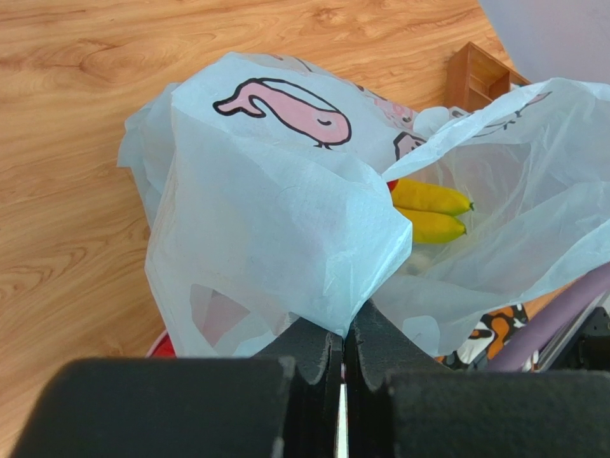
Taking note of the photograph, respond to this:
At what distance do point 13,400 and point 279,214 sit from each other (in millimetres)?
339

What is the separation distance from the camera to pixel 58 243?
1.244ft

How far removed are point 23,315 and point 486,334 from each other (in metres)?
0.47

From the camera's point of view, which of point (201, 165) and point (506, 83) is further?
point (506, 83)

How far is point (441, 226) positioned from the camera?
0.20 m

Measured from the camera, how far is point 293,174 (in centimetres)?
12.0

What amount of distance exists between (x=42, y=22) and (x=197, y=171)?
1.302ft

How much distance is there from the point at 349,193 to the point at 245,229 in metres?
0.04

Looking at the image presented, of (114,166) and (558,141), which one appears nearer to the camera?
(558,141)

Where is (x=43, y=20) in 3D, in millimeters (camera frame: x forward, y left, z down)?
(425, 251, -202)

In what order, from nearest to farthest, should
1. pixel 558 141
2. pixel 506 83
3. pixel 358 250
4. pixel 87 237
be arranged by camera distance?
pixel 358 250 < pixel 558 141 < pixel 87 237 < pixel 506 83

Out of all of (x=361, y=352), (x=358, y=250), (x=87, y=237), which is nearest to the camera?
(x=361, y=352)

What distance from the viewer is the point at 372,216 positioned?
0.357ft

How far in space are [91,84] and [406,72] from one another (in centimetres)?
41.8

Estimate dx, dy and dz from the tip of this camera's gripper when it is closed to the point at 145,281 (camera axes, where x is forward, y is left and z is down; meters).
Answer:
(0.249, 0.161, 0.028)

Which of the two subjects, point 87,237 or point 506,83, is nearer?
point 87,237

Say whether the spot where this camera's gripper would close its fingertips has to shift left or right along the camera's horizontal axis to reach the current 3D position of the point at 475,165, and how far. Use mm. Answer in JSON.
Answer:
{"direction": "right", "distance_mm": 70}

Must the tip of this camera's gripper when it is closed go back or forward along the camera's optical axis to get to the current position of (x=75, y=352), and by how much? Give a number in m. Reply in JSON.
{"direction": "forward", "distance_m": 0.215}

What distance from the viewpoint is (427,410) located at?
0.03 metres

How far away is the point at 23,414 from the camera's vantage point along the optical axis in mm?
339

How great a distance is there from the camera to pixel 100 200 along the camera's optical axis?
40.1 cm

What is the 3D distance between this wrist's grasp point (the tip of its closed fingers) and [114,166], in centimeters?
33.9

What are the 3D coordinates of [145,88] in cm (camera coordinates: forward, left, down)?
(44.7, 16.4, -14.6)

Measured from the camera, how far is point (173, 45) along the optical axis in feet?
1.55

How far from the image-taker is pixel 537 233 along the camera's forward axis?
159 millimetres

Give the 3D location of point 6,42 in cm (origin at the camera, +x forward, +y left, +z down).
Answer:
(40.7, 27.2, -17.1)
